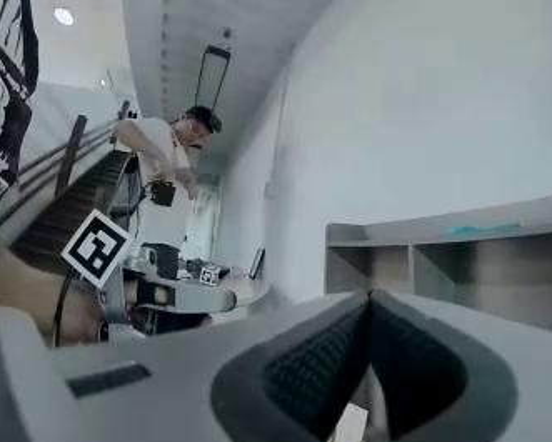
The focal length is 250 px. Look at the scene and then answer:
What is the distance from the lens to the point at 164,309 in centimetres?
28.3

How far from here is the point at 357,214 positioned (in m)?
0.773

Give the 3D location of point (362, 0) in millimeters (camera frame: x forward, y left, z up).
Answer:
(869, -331, 1042)

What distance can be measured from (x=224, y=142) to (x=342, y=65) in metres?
3.159

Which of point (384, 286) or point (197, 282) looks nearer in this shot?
point (384, 286)

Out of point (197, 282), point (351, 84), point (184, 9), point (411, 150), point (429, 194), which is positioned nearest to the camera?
point (429, 194)

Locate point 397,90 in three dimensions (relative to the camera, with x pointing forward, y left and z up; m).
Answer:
(0.617, -0.342, 0.386)

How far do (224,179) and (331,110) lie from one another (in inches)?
142.05

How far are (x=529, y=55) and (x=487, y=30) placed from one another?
14.2 cm

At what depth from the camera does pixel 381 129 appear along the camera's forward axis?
68.4 centimetres

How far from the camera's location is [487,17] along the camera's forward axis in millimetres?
312

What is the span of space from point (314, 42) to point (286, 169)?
86.8cm

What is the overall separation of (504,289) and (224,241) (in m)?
3.422

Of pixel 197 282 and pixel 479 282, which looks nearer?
pixel 479 282

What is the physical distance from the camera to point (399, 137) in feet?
1.984

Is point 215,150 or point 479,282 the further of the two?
point 215,150

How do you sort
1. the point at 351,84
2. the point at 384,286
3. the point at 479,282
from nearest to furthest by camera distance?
the point at 479,282
the point at 384,286
the point at 351,84

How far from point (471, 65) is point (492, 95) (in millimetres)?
110

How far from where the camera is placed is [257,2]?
57.37 inches

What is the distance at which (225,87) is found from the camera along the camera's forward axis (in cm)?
254.9

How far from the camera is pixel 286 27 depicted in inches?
64.52

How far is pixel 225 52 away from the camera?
1.651m

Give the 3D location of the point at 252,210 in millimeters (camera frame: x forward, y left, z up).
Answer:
(2154, 191, 80)
